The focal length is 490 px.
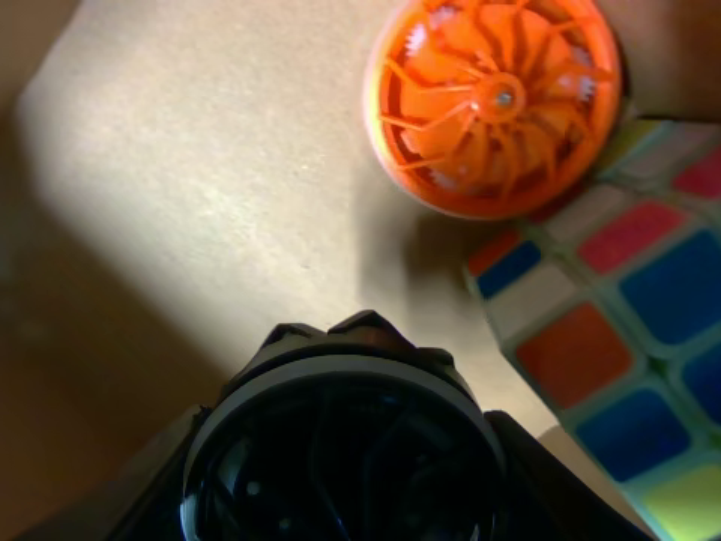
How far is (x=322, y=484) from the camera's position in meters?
0.07

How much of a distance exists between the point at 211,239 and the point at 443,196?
0.07 metres

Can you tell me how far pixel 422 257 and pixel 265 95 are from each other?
62mm

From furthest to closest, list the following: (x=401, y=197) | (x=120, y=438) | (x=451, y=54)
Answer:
(x=120, y=438) → (x=401, y=197) → (x=451, y=54)

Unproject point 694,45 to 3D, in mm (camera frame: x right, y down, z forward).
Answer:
(78, -53, 116)

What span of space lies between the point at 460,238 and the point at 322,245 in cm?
3.9

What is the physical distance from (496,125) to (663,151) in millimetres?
35

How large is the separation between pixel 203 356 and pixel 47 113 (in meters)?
0.09

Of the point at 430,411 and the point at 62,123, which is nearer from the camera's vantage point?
the point at 430,411

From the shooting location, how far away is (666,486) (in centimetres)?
8.8

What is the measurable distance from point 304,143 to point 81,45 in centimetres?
6.6

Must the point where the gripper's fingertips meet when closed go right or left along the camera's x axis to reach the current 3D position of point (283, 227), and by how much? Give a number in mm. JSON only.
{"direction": "left", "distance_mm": 19}

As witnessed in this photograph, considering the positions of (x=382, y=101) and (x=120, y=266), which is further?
(x=120, y=266)

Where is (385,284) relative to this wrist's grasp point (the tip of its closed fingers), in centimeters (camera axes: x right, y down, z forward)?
(1.1, -3.0, 4.9)

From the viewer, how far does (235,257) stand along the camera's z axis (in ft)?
0.47

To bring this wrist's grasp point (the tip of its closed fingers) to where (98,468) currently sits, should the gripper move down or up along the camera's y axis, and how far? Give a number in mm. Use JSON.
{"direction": "down", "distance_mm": 31}

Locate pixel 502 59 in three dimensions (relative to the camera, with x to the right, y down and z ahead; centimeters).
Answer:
(3.1, -4.7, 10.8)

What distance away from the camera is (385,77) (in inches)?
4.39

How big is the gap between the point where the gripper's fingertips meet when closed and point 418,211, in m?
0.07

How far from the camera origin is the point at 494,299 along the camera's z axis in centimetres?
10.7

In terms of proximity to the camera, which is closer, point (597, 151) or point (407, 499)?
point (407, 499)

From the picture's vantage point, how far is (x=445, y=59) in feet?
0.36

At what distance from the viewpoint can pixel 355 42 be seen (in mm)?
123

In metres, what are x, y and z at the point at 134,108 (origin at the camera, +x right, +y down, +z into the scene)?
(-0.063, -0.045, 0.133)

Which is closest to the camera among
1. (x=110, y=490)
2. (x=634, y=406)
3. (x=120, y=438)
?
(x=110, y=490)

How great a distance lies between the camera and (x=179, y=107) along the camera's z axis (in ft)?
0.43

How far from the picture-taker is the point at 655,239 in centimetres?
8.5
